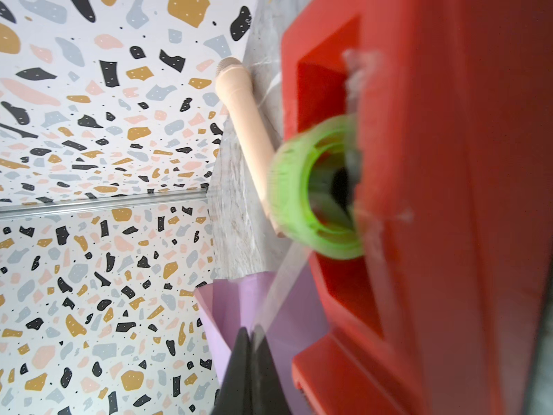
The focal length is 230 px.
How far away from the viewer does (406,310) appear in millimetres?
65

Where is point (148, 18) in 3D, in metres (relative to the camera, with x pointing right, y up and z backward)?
(-0.174, 0.239, -0.294)

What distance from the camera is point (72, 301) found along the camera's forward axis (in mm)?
669

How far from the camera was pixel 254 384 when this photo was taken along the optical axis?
6.6cm

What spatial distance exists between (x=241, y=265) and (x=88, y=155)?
455 millimetres

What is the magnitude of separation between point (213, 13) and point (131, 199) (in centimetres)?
67.8

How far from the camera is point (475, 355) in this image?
7.5 cm

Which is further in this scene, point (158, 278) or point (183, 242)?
point (183, 242)

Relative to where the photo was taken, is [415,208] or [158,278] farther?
[158,278]

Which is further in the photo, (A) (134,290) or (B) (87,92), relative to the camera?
(A) (134,290)

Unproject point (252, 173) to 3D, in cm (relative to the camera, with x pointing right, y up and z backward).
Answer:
(-2.6, 3.4, -24.3)

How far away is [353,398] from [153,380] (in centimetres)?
86.5

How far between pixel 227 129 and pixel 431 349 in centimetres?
45.7

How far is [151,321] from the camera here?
737 millimetres

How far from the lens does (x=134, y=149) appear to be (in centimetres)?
54.6

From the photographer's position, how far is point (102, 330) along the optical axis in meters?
0.68

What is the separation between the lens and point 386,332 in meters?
0.08
